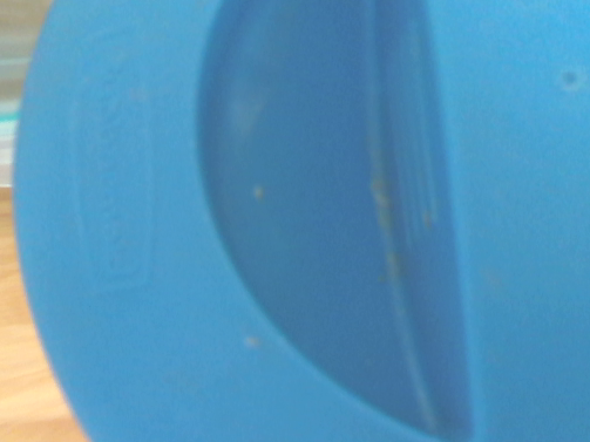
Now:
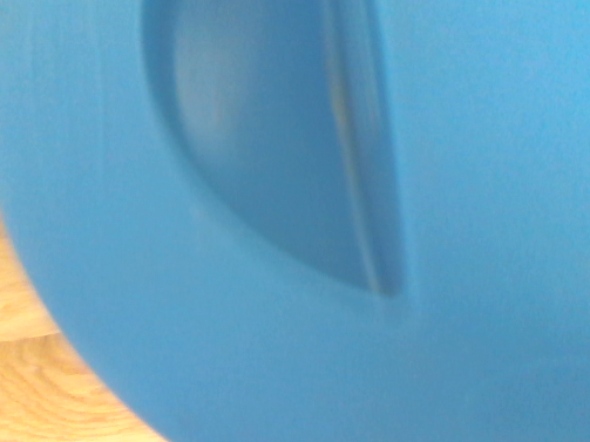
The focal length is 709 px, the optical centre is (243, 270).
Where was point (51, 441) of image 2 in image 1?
out of view
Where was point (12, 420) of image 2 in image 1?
out of view
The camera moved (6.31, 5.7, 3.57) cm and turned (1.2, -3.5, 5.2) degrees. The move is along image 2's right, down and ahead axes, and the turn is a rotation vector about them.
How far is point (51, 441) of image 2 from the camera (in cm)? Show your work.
Match in image 1: out of view, so can't triangulate
Estimated depth ≈ 33.3 cm
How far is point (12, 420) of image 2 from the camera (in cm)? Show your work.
Match in image 1: out of view, so can't triangulate
Estimated depth ≈ 33.6 cm
